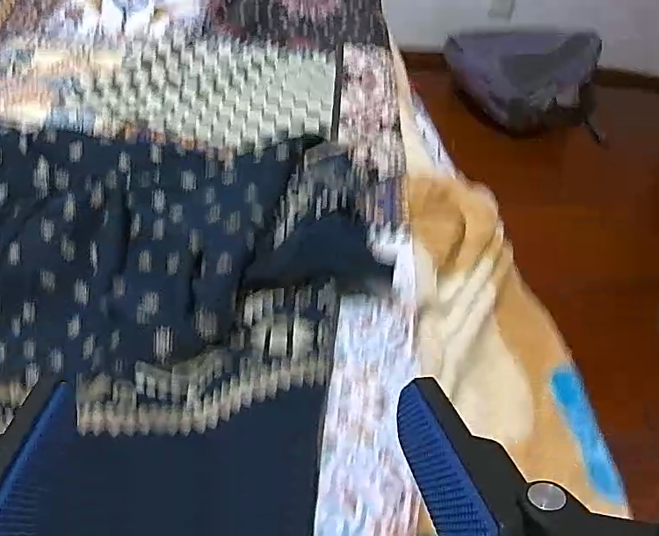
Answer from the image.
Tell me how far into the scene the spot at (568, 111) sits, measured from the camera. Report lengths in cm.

Approximately 142.8 centimeters.

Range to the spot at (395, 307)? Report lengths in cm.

Approximately 31.1 centimeters.

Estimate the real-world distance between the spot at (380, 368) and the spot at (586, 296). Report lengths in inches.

Approximately 38.0 inches.

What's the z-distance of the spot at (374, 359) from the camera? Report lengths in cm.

Approximately 28.2 centimeters.

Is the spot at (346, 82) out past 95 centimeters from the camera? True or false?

False.

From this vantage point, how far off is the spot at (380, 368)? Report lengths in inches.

Approximately 10.9 inches.

